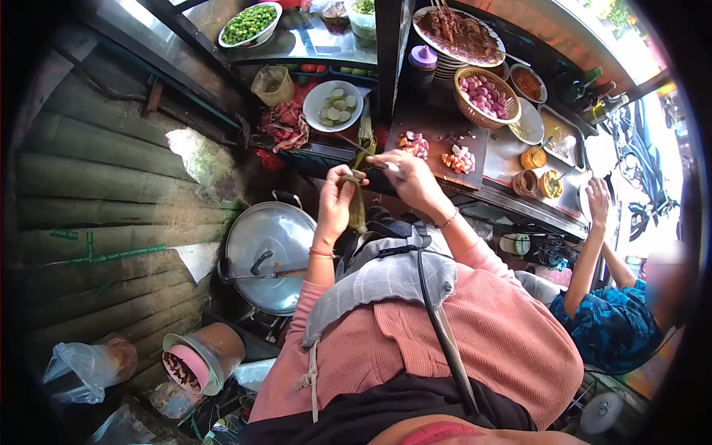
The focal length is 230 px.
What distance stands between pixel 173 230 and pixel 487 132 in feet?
2.91

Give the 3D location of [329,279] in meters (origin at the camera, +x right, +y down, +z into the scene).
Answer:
(-0.042, 0.110, 0.411)

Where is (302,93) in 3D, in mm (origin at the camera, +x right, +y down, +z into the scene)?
(-149, -382, 598)

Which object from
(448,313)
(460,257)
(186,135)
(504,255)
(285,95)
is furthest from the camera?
(504,255)

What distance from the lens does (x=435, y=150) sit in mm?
514

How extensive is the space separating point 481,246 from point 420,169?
16.4 cm

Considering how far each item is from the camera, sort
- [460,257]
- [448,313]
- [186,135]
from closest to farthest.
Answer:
[448,313] → [460,257] → [186,135]

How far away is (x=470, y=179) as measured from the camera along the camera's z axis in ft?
1.64

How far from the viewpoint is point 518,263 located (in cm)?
130.1

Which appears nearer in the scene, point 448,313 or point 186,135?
point 448,313

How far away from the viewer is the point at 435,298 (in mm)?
213

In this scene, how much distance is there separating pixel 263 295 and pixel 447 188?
63.4 cm

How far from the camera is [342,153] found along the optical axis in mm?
580

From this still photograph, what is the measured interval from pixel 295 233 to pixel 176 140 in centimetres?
42.5

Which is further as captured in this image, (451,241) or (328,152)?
(328,152)

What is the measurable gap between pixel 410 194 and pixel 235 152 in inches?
22.77

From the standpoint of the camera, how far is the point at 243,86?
1.593ft

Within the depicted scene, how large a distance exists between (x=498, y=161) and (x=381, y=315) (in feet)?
1.86

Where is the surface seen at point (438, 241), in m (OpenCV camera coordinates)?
(0.189, 0.047, 0.473)

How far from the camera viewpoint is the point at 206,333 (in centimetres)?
63.7

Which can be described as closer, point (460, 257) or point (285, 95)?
point (460, 257)

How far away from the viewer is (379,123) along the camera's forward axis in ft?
1.86

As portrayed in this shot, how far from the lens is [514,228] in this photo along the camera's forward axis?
991 mm
